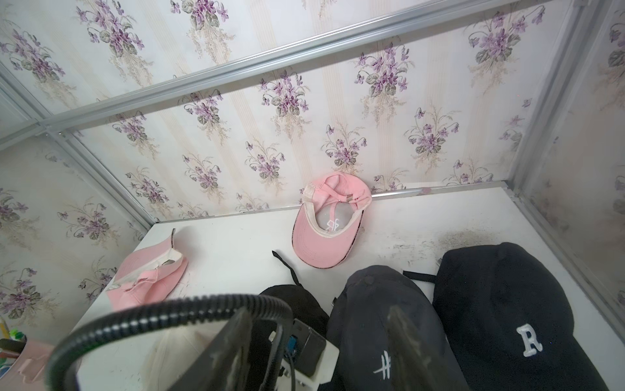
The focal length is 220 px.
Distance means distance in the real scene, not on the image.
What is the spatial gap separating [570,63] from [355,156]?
43.5 centimetres

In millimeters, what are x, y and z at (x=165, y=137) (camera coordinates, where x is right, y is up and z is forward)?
(-431, 151, 630)

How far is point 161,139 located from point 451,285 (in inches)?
30.47

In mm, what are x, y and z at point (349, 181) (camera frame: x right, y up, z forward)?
(101, 34, 637)

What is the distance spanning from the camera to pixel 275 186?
703mm

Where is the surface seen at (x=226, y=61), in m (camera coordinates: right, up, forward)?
(-0.200, 0.281, 0.495)

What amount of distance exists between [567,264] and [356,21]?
604 mm

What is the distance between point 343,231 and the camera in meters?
0.548

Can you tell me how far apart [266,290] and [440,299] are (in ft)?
0.979

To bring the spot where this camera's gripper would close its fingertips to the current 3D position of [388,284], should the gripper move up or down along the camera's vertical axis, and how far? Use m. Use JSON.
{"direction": "down", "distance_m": 0.080}

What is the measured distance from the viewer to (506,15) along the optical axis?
39.5 cm

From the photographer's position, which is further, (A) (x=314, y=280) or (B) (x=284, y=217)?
(B) (x=284, y=217)

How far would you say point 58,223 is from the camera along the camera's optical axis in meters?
0.613

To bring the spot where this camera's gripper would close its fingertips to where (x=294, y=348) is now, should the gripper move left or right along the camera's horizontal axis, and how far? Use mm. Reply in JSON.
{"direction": "left", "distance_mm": 19}

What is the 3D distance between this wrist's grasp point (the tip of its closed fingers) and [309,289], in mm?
419

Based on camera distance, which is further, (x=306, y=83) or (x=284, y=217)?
(x=284, y=217)

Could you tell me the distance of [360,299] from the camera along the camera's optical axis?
33.4 centimetres

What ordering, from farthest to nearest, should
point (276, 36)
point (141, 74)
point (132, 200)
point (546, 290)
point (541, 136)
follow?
1. point (132, 200)
2. point (141, 74)
3. point (541, 136)
4. point (276, 36)
5. point (546, 290)

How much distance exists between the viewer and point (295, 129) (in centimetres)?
58.6

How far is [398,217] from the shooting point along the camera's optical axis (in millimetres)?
569

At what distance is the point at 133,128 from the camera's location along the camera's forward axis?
2.029ft

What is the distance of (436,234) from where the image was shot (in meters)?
0.509

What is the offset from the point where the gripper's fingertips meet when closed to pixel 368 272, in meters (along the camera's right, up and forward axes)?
(0.088, -0.069, 0.264)

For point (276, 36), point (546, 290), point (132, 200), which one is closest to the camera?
point (546, 290)

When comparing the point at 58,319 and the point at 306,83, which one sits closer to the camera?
the point at 306,83

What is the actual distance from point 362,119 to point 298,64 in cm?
19.5

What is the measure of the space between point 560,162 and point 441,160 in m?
0.225
